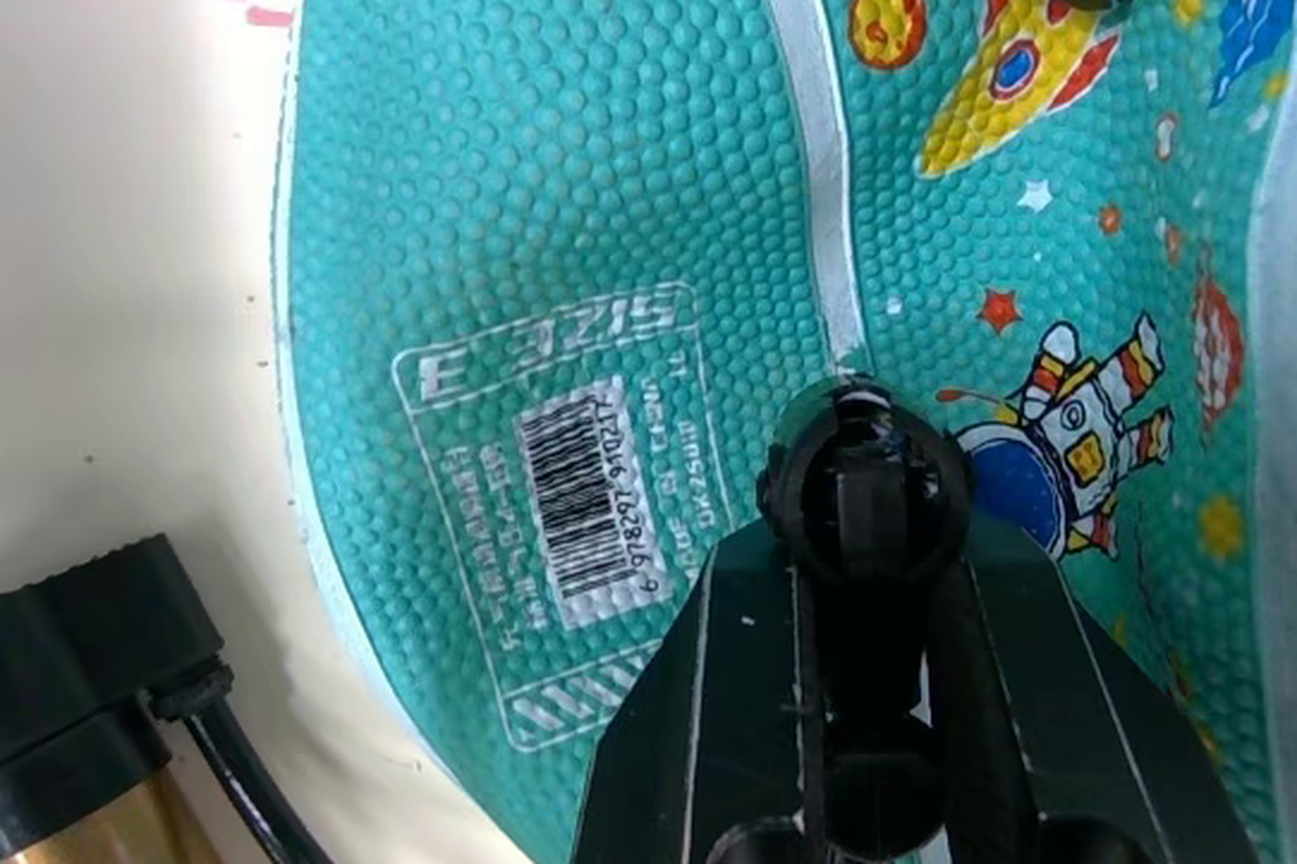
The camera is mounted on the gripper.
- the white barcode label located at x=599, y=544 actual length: 1.0 inches.
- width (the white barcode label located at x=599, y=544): 0.5 inches.
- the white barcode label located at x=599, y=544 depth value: 4.3 inches.
